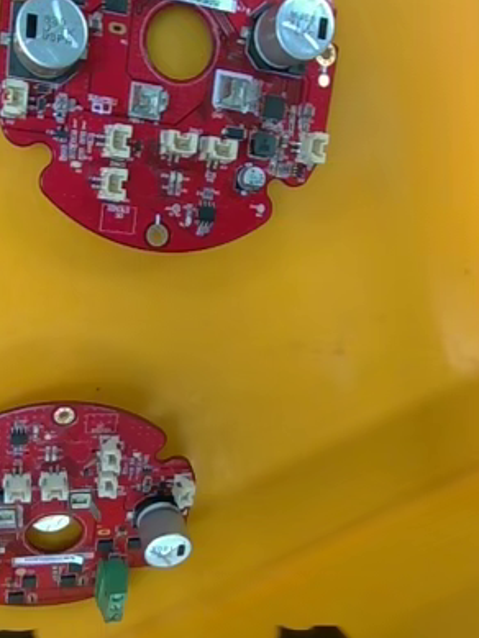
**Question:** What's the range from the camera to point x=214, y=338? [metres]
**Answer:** 0.211 metres.

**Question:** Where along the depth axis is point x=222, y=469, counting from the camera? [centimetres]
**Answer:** 23.1 centimetres.

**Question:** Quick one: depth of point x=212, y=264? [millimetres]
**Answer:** 202 millimetres.

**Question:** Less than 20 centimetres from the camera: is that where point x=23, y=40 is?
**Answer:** Yep.

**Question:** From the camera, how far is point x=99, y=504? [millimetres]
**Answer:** 207 millimetres.

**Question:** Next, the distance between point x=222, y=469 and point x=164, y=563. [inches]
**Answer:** 1.5 inches.

